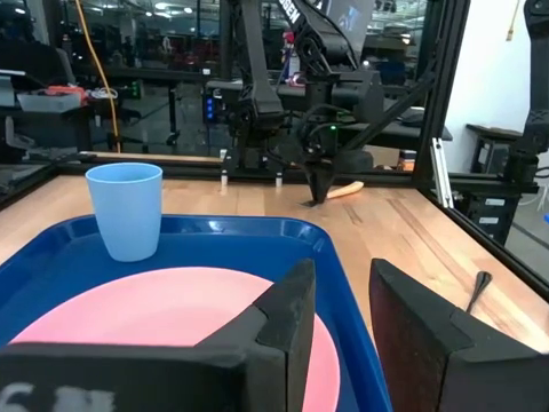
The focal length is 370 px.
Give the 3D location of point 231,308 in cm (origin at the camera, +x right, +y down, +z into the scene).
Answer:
(-4.2, 10.2, 37.1)

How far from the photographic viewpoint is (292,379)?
0.206ft

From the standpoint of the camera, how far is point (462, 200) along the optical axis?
80.6cm

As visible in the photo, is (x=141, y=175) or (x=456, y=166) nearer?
(x=141, y=175)

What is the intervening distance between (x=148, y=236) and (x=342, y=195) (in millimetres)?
396

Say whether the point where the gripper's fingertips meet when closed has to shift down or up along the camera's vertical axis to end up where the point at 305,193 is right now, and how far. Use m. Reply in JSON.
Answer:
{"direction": "up", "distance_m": 0.043}

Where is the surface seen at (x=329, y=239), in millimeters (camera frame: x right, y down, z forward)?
(73, 44, 478)

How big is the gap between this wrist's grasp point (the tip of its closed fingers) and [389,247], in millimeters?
441

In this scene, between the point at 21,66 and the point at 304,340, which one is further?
the point at 21,66

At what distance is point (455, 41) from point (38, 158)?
8.507ft

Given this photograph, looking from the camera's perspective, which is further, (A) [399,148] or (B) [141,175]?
(A) [399,148]

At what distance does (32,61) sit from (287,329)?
10.397 ft

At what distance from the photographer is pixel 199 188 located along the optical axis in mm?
714

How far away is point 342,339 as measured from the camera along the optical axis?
13.36 inches

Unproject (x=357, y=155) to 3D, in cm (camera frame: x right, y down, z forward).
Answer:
(13.3, -8.1, 58.5)

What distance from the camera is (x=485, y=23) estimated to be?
304.7 centimetres

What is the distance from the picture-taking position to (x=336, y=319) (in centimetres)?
36.6

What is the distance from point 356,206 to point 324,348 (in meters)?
0.398

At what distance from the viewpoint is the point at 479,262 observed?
0.495m

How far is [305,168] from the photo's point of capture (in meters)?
0.628

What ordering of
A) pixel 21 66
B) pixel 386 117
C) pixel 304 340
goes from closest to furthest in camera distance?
pixel 304 340, pixel 386 117, pixel 21 66

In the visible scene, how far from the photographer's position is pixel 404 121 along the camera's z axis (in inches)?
40.43

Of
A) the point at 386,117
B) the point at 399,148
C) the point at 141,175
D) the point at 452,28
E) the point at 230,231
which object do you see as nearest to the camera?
the point at 141,175

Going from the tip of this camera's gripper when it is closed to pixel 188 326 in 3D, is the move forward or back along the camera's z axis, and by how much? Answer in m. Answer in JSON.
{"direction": "forward", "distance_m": 0.239}

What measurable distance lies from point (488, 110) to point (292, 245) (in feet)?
11.560

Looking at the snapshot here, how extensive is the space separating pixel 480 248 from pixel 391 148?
0.555 meters

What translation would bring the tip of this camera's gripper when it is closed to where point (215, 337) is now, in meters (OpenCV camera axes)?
(-0.029, 0.002, -0.046)
